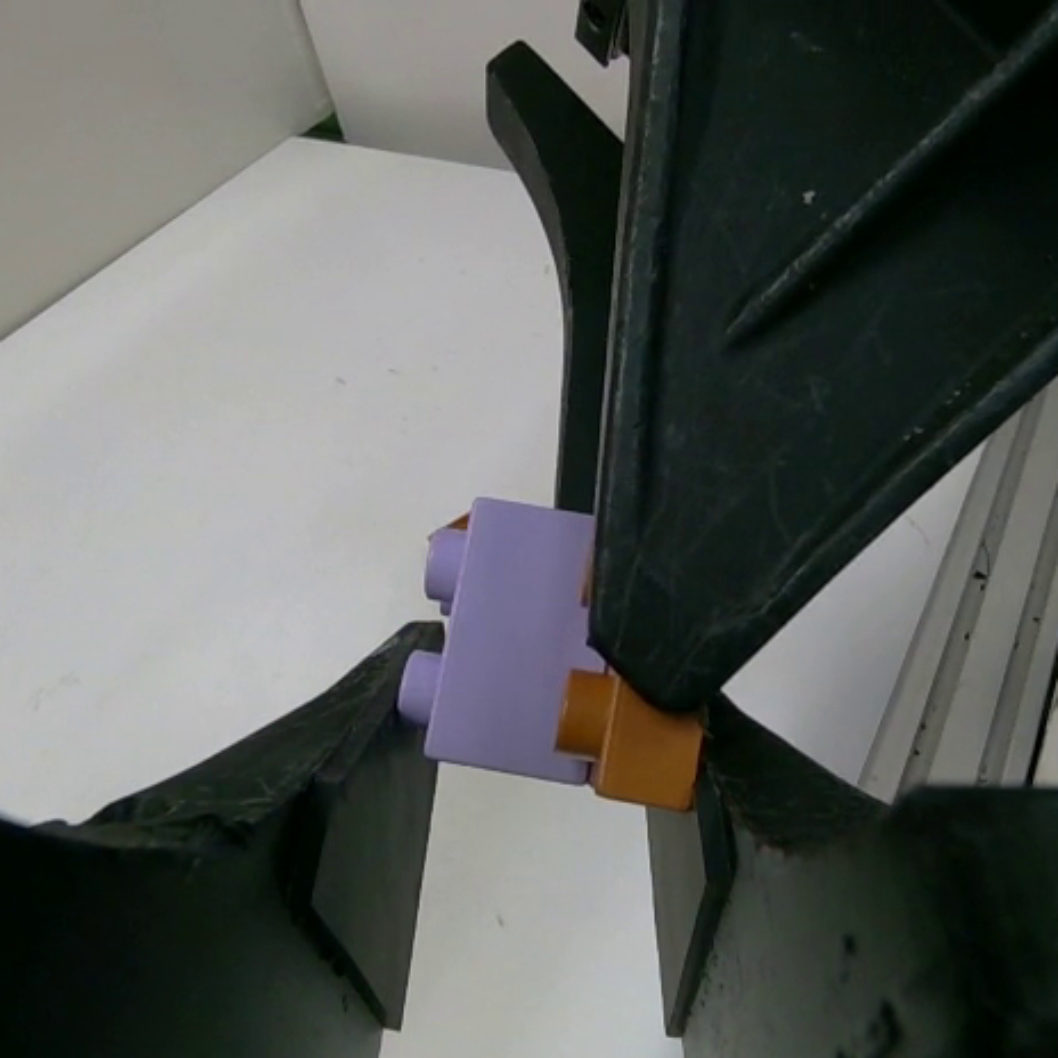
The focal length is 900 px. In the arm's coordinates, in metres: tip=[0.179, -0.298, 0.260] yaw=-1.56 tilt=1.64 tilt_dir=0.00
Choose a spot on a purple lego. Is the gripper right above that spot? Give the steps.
Purple lego: at (509, 580)
Where the gripper would land: (625, 1056)
Gap right in the image ≈ 0.002 m
Gap up in the image ≈ -0.021 m (measured parallel to the ground, though from here the point appears above the landing spot)
Image right, in the arm's axes = (cos(yaw), sin(yaw)) = (cos(-1.56), sin(-1.56)) = (0.011, -1.000)
Image up, in the arm's axes = (-sin(yaw), cos(yaw)) = (1.000, 0.011)
Move = gap right × image right + gap up × image up = 0.002 × (0.011, -1.000) + (-0.021) × (1.000, 0.011) = (-0.021, -0.002) m
Goal = tip + move = (0.179, -0.298) + (-0.021, -0.002) = (0.158, -0.300) m
Distance to move = √((-0.021)² + (-0.002)²) = 0.021 m
Lined up (within 0.02 m)? 0.021 ≥ 0.02, so no
